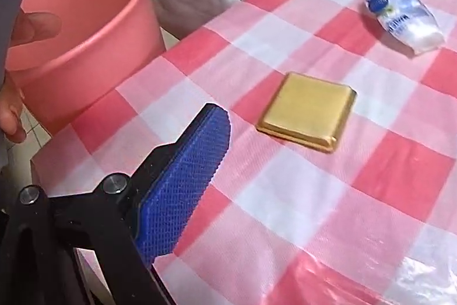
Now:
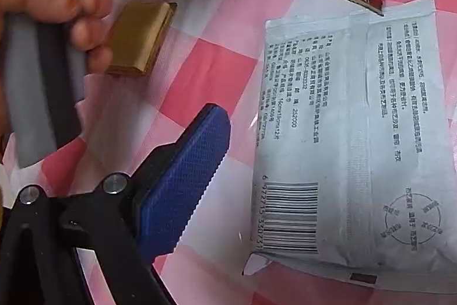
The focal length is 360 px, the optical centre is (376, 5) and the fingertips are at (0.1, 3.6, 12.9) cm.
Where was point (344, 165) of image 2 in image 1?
out of view
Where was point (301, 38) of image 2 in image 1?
out of view
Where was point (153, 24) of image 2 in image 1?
[337, 103]
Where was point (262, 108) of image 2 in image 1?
out of view
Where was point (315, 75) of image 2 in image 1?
out of view
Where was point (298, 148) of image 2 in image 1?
out of view
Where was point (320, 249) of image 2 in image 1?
out of view
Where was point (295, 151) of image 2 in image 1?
out of view
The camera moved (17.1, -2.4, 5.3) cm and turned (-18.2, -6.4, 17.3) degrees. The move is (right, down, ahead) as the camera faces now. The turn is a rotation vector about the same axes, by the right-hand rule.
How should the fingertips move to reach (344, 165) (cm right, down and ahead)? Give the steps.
In image 1: out of view, so can't triangulate
Depth ≈ 13.5 cm
Right of the camera ≈ -1.3 cm
Down from the camera ≈ 6.4 cm
Offset = (right, down, depth) − fingertips = (-1.3, 6.4, 13.5) − (0.1, 3.6, 12.9) = (-1.4, 2.8, 0.6) cm
Between the fingers? no
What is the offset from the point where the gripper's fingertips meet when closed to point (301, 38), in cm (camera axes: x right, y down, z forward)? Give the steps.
In image 1: out of view, so can't triangulate
Depth ≈ 19.2 cm
Right of the camera = (x − centre x) × depth / focal length = (301 − 376) × 19.2 / 360 = -4.0 cm
Down from the camera = (y − centre y) × depth / focal length = (38 − 5) × 19.2 / 360 = 1.8 cm
Offset = (right, down, depth) − fingertips = (-4.0, 1.8, 19.2) − (0.1, 3.6, 12.9) = (-4.1, -1.8, 6.3) cm
Between the fingers? no
